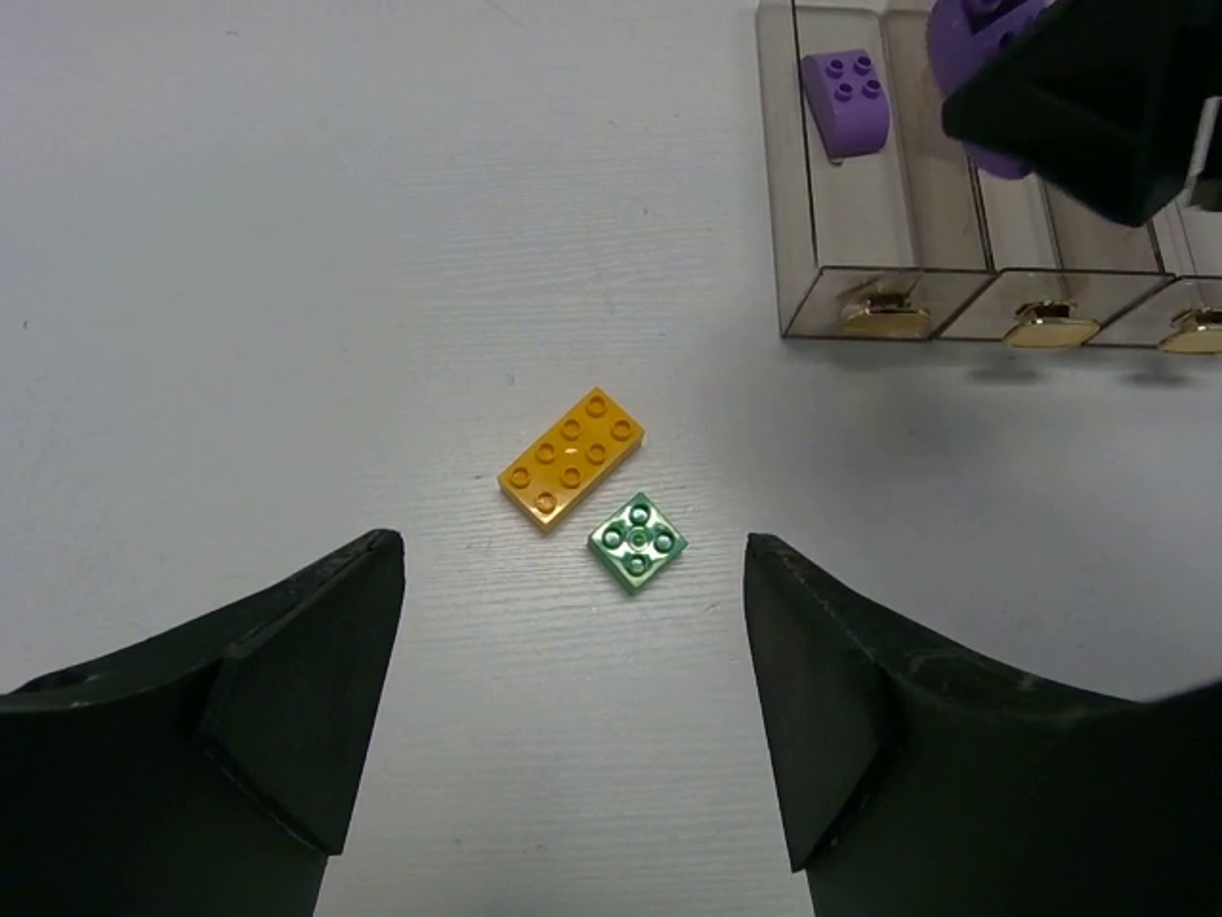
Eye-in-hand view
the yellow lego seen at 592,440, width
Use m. 0.033 meters
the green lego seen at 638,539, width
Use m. 0.034 meters
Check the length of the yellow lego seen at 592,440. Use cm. 6.4 centimeters
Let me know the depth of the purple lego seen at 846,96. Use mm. 400 millimeters
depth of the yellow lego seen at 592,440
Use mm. 341 millimeters
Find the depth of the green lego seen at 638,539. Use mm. 329 millimeters
